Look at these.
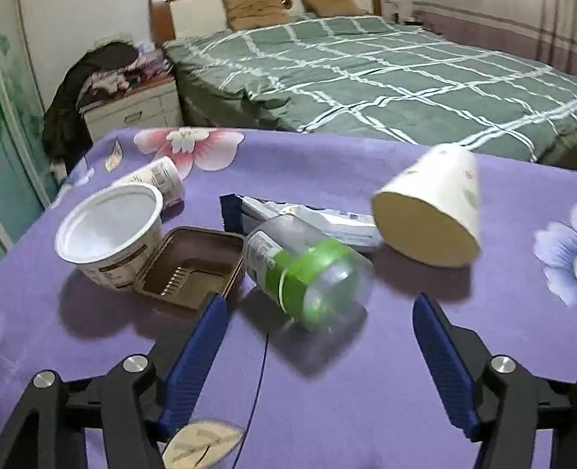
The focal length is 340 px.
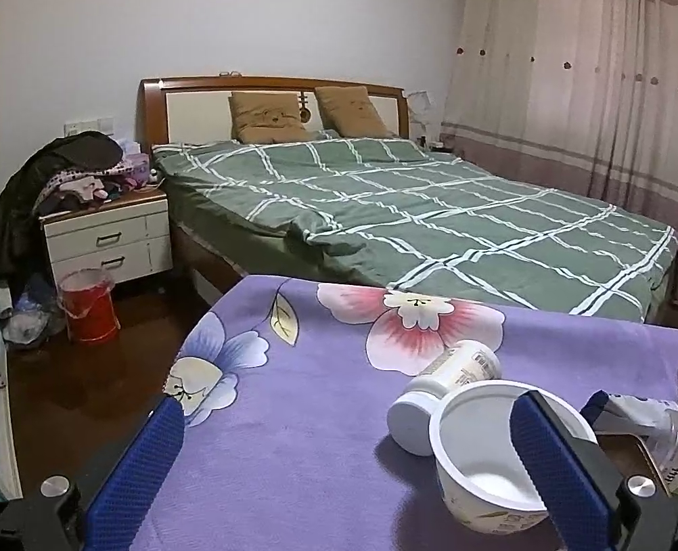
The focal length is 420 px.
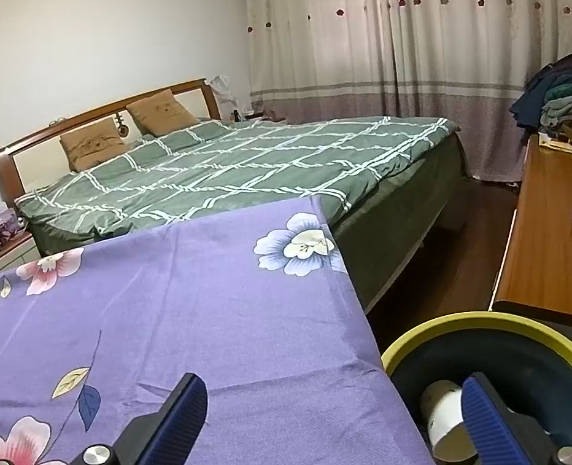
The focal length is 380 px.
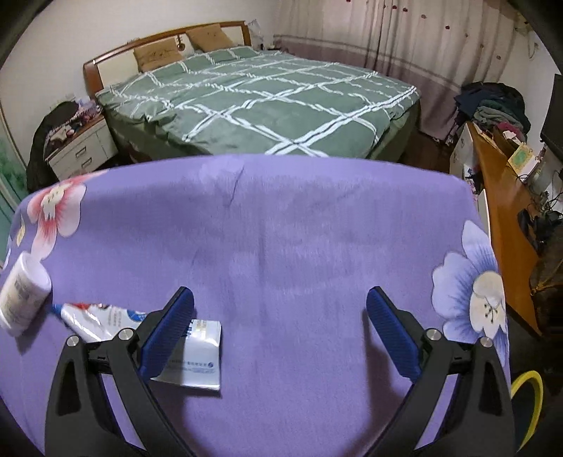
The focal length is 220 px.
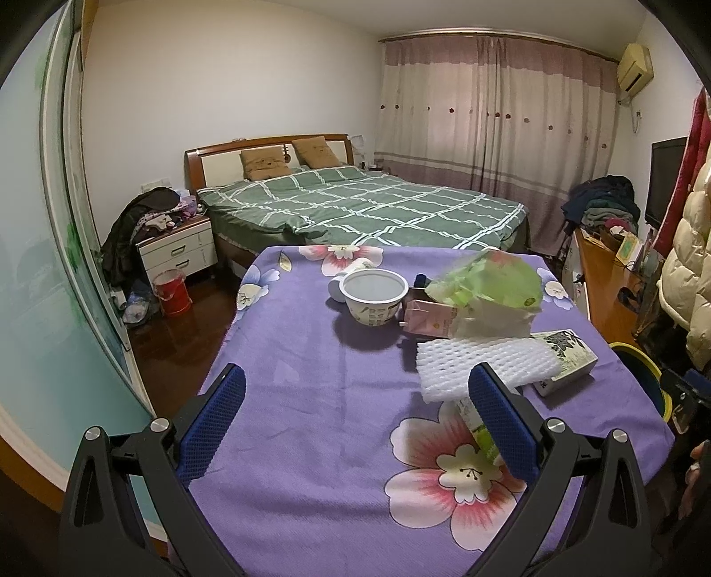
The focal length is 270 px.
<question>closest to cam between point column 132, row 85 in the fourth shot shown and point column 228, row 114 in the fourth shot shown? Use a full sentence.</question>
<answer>When point column 132, row 85 in the fourth shot shown and point column 228, row 114 in the fourth shot shown are compared by distance to the camera, the closer is point column 228, row 114 in the fourth shot shown.</answer>
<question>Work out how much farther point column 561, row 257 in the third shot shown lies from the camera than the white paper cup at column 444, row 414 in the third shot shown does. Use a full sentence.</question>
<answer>Measured from the camera, point column 561, row 257 in the third shot shown sits behind the white paper cup at column 444, row 414 in the third shot shown by 31.0 centimeters.</answer>
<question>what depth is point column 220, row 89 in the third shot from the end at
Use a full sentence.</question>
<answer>The camera is separated from point column 220, row 89 in the third shot from the end by 329.5 centimeters.</answer>
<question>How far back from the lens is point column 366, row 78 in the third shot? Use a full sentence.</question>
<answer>By my estimate, point column 366, row 78 in the third shot is 296.1 centimeters from the camera.</answer>
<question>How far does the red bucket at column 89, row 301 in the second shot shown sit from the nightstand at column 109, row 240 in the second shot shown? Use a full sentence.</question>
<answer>The distance of the nightstand at column 109, row 240 in the second shot shown from the red bucket at column 89, row 301 in the second shot shown is about 30.6 centimeters.</answer>
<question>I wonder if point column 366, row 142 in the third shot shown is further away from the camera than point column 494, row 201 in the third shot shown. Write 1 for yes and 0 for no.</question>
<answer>0</answer>
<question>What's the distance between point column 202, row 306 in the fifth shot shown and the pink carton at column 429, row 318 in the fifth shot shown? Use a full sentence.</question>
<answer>From point column 202, row 306 in the fifth shot shown to the pink carton at column 429, row 318 in the fifth shot shown it is 176.1 centimeters.</answer>
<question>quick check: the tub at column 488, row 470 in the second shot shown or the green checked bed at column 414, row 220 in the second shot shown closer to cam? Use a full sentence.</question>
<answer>Out of the tub at column 488, row 470 in the second shot shown and the green checked bed at column 414, row 220 in the second shot shown, closest to the camera is the tub.</answer>
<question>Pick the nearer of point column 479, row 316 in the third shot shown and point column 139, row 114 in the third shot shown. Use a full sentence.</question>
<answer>Of the two, point column 479, row 316 in the third shot shown and point column 139, row 114 in the third shot shown, the one nearest the camera is point column 479, row 316 in the third shot shown.</answer>
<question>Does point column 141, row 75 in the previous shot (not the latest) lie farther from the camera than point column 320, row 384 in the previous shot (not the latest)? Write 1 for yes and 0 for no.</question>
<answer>1</answer>
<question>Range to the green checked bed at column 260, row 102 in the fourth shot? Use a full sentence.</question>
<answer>Along the camera's viewing axis, the green checked bed at column 260, row 102 in the fourth shot is 73.1 centimeters out.</answer>
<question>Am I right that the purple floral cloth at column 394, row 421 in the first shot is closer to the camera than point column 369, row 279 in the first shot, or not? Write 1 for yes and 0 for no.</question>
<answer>1</answer>
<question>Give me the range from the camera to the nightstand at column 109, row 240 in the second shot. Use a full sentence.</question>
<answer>From the lens, the nightstand at column 109, row 240 in the second shot is about 160.3 centimeters away.</answer>
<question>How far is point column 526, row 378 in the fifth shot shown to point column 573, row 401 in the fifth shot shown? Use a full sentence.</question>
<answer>A string stretched from point column 526, row 378 in the fifth shot shown to point column 573, row 401 in the fifth shot shown would measure 13.9 centimeters.</answer>
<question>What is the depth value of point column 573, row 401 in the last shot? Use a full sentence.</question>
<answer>The distance between the lens and point column 573, row 401 in the last shot is 23.9 centimeters.</answer>
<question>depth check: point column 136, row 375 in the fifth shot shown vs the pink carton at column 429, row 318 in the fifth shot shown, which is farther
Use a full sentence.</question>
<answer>As for point column 136, row 375 in the fifth shot shown and the pink carton at column 429, row 318 in the fifth shot shown, the farther away is point column 136, row 375 in the fifth shot shown.</answer>
